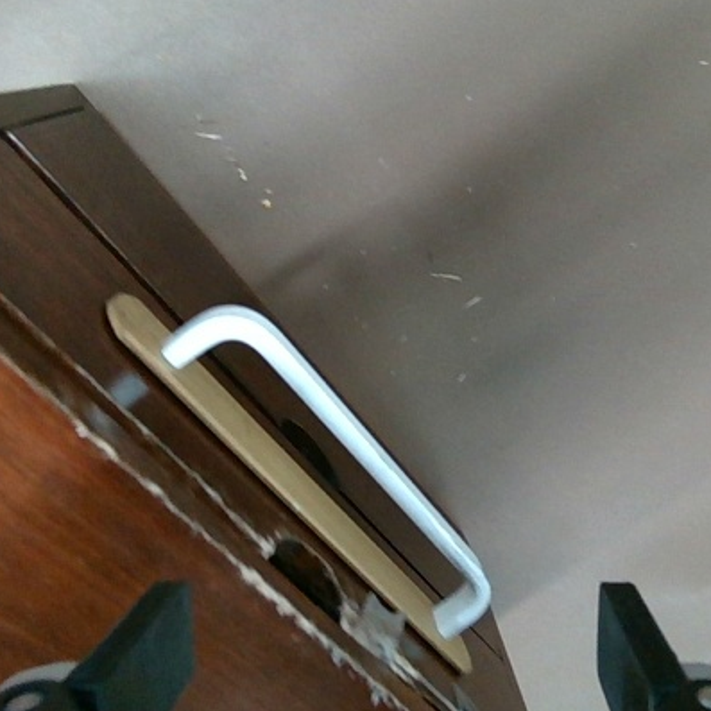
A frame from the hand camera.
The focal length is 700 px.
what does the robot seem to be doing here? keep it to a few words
reaching for a handle

what's the in-plane offset to the white bar handle located at <348, 425> from the tool tip's line
left by 21 millimetres; up by 29 millimetres

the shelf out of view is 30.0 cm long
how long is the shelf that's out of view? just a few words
30.0 cm long

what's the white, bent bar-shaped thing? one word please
handle

From the wrist camera view, how far is the brass plate located at <246, 430> from the fingertips?
98 millimetres

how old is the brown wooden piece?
can't tell its age from the photo.

